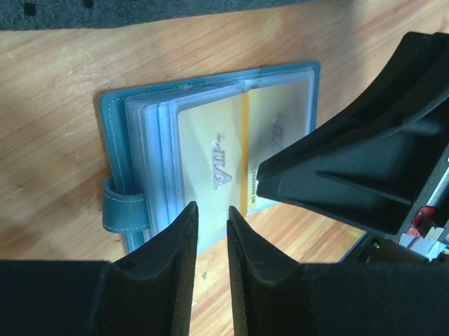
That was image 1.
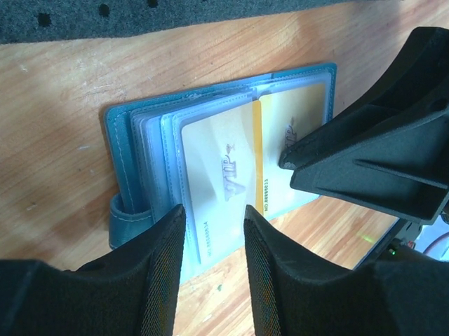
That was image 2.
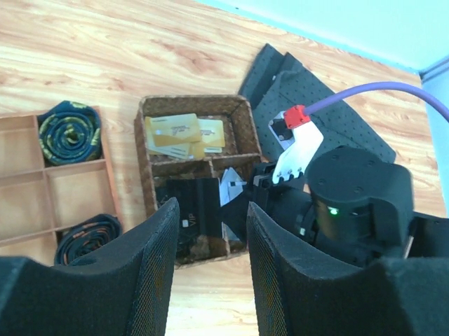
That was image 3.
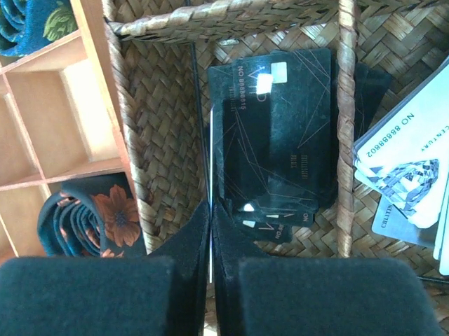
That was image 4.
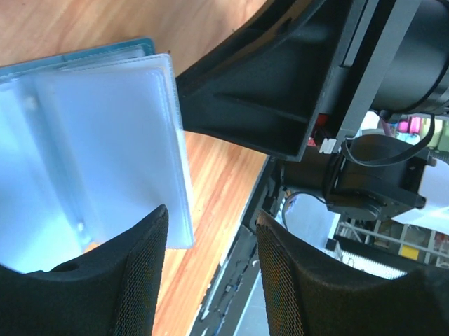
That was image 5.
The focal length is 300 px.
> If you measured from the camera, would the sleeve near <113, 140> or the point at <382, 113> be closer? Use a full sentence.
Of the sleeve near <113, 140> and the point at <382, 113>, the shallower in depth is the sleeve near <113, 140>.
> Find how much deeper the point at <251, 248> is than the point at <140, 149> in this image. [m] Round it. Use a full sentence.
How much farther the point at <251, 248> is than the point at <140, 149> from the camera: 0.25 meters.
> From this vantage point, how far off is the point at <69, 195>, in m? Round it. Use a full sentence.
From where the picture was taken, the point at <69, 195> is about 0.15 meters away.
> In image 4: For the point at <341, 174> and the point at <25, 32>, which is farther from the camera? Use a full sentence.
Out of the point at <341, 174> and the point at <25, 32>, the one further from the camera is the point at <25, 32>.
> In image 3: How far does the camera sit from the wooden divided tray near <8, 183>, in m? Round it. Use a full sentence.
Relative to the camera, the wooden divided tray near <8, 183> sits at a depth of 0.41 meters.
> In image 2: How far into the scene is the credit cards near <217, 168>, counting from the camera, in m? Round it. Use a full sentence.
The credit cards near <217, 168> have a depth from the camera of 0.15 meters.
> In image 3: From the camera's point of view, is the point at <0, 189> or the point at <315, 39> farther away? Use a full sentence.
Given the point at <315, 39> and the point at <0, 189>, the farther one from the lens is the point at <315, 39>.
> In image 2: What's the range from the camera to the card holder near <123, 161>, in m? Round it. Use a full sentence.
The card holder near <123, 161> lies at roughly 0.14 meters from the camera.
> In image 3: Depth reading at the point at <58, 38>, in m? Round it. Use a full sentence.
The scene depth at the point at <58, 38> is 0.51 meters.
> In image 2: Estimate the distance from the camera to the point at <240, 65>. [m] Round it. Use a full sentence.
The range from the camera to the point at <240, 65> is 0.16 meters.
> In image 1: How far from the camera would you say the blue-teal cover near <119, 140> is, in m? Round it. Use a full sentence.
The scene depth at the blue-teal cover near <119, 140> is 0.14 meters.
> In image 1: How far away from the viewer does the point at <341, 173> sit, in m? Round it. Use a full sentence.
The z-distance from the camera to the point at <341, 173> is 0.17 meters.
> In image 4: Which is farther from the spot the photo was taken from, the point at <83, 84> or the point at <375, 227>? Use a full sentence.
Of the point at <83, 84> and the point at <375, 227>, the more remote from the camera is the point at <83, 84>.
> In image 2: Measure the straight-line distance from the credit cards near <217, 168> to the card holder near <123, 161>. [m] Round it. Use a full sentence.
The Euclidean distance from the credit cards near <217, 168> to the card holder near <123, 161> measures 0.05 meters.
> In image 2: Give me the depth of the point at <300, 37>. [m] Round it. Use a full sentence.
The point at <300, 37> sits 0.19 meters from the camera.
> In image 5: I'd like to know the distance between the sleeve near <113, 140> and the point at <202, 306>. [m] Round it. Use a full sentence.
The estimated distance from the point at <202, 306> to the sleeve near <113, 140> is 0.25 meters.
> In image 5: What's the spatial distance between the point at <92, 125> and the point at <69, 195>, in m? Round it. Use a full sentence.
The distance separating the point at <92, 125> and the point at <69, 195> is roughly 0.04 meters.
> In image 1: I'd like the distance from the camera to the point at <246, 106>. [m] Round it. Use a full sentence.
The point at <246, 106> lies at roughly 0.18 meters from the camera.
